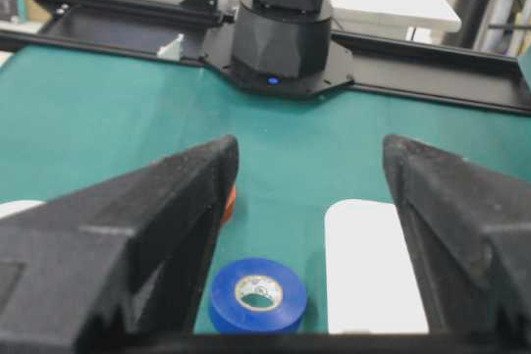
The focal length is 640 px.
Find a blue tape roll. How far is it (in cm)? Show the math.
Position in the image: (267, 278)
Edge pixels: (211, 295), (306, 295)
Size in the image = 306 − 211 = 95 px
True size ≈ 7.3 cm
Depth = focal length × true size / size in the image = 640 × 7.3 / 95 = 49.2 cm
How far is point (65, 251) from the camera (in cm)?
8.3
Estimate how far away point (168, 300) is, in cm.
12.0
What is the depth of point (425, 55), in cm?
107.7
